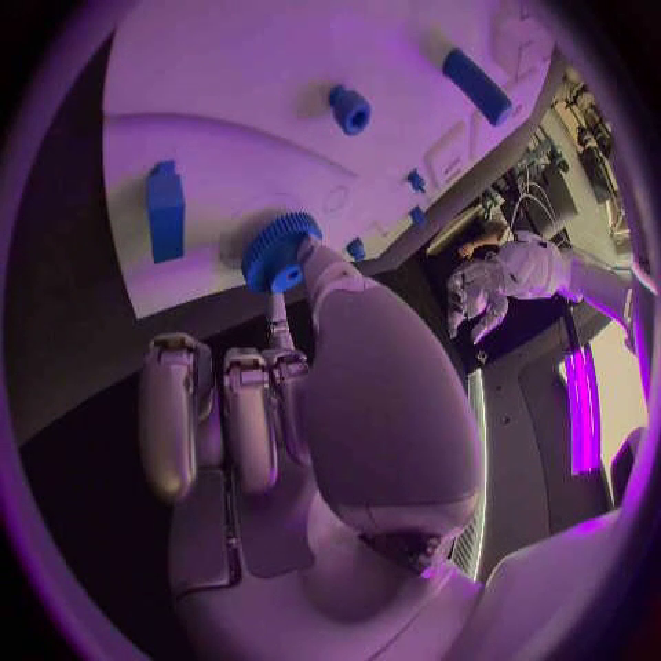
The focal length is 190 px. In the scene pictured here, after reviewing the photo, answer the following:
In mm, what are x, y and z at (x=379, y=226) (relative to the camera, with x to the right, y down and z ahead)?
(76, -117, 239)

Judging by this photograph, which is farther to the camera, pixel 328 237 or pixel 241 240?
pixel 328 237

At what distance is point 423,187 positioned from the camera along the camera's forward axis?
15.7 centimetres

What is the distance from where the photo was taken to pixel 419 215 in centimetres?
24.6

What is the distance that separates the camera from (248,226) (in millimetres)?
109

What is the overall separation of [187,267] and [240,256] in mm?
40

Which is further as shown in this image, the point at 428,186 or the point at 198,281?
the point at 428,186

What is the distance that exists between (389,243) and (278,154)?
305 millimetres

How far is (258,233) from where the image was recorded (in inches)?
4.67

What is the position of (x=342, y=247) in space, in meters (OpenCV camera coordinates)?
(0.022, -0.085, 0.228)

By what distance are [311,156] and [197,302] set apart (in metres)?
0.128

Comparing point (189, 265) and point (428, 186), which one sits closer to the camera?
point (189, 265)

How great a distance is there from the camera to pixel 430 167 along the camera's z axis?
0.156 meters

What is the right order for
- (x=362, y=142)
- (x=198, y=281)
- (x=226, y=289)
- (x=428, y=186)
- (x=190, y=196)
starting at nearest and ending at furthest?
(x=190, y=196)
(x=362, y=142)
(x=198, y=281)
(x=226, y=289)
(x=428, y=186)

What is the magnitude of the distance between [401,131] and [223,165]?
0.119 m

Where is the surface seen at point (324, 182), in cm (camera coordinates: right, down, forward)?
(-0.1, -8.3, 11.5)

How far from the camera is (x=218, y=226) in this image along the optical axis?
0.093 m

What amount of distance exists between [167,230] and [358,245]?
0.214 metres

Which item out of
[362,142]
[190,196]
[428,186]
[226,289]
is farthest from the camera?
[428,186]

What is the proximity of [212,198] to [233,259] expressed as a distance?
53 millimetres

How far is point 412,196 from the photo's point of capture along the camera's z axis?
0.208 m

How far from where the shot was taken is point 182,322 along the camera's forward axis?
14.4 cm

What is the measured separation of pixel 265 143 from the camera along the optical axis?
69 mm
